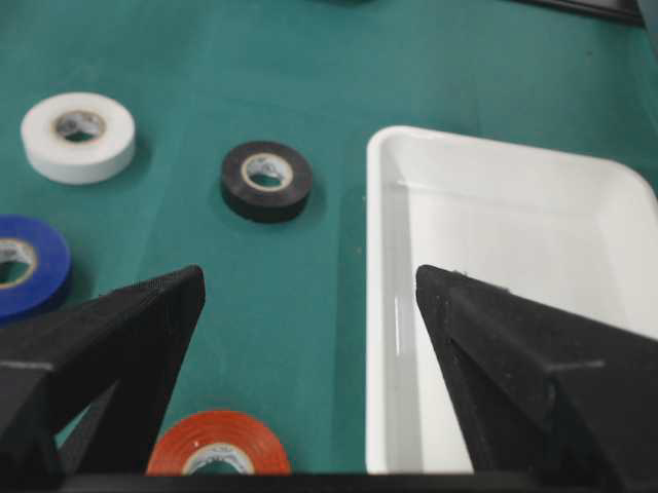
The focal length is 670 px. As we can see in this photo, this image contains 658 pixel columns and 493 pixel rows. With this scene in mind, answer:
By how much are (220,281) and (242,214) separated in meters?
0.058

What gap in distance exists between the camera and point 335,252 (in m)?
0.459

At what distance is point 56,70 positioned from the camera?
52.2 cm

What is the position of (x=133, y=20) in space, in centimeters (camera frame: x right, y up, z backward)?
(-16.8, 20.5, -58.0)

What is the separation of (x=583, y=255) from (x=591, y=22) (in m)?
0.362

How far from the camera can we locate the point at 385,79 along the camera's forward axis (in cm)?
59.6

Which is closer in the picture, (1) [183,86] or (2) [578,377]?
(2) [578,377]

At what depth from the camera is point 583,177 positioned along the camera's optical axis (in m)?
0.516

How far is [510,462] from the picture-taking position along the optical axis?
0.115m

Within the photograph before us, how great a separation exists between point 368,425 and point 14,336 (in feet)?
0.861

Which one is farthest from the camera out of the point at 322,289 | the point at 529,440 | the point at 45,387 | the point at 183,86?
the point at 183,86

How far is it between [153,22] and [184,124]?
0.443 feet

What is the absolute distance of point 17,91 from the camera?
1.634ft

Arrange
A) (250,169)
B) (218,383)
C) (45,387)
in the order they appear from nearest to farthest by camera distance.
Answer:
(45,387), (218,383), (250,169)

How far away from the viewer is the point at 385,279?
1.353ft

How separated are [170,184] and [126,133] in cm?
4.6

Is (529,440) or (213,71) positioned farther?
(213,71)

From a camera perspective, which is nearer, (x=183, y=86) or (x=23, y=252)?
(x=23, y=252)

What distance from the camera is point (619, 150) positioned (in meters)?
0.595

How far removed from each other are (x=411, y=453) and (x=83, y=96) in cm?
33.7

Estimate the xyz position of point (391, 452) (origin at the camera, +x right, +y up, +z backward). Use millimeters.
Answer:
(35, -108, -365)

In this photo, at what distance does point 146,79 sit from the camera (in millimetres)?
535

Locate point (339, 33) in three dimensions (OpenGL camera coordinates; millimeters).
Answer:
(13, 209, -628)
